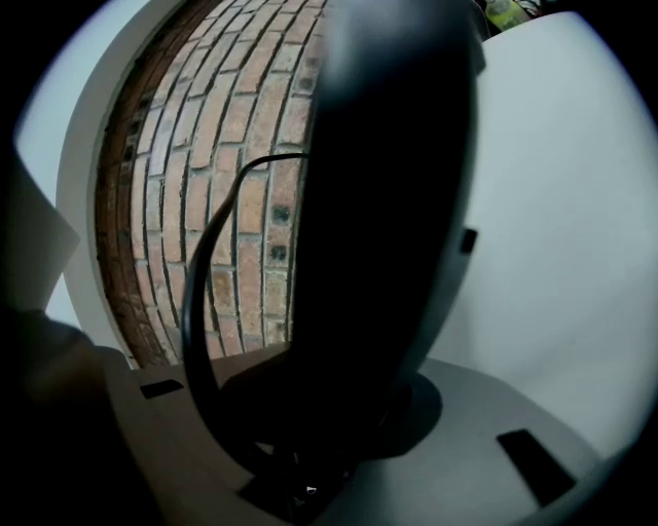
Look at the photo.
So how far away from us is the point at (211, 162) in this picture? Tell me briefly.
It's about 10.8 inches away.
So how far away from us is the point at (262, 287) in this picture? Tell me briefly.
It's about 15.0 inches away.
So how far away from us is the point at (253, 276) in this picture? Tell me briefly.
It's about 14.5 inches away.
